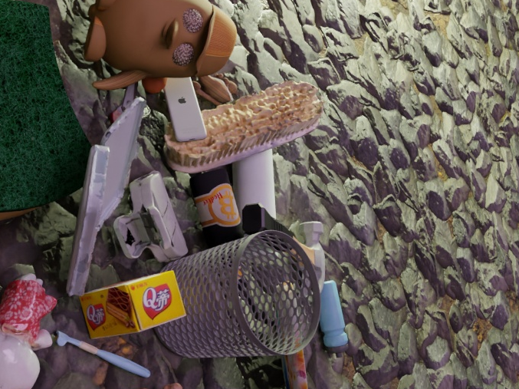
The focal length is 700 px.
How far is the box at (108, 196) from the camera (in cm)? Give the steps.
Edge pixels: (131, 101), (77, 295)
Physical size parallel to the image plane ~ 24.2 cm
Apparent size = sqrt((131 - 77)**2 + (295 - 101)**2) = 201 px
Depth = focal length * physical size / apparent size = 700 * 24.2 / 201 = 84.3 cm
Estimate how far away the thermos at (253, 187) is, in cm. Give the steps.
Edge pixels: (270, 149), (274, 216)
Physical size parallel to the image plane ~ 10.7 cm
Apparent size = sqrt((274 - 270)**2 + (216 - 149)**2) = 67 px
Depth = focal length * physical size / apparent size = 700 * 10.7 / 67 = 111.8 cm
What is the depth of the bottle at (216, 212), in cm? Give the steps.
Edge pixels: (206, 171), (225, 243)
Physical size parallel to the image plane ~ 11.2 cm
Apparent size = sqrt((225 - 206)**2 + (243 - 171)**2) = 74 px
Depth = focal length * physical size / apparent size = 700 * 11.2 / 74 = 105.9 cm
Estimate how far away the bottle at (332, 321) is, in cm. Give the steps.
Edge pixels: (324, 281), (339, 353)
Physical size parallel to the image plane ~ 12.4 cm
Apparent size = sqrt((339 - 324)**2 + (353 - 281)**2) = 74 px
Depth = focal length * physical size / apparent size = 700 * 12.4 / 74 = 117.3 cm
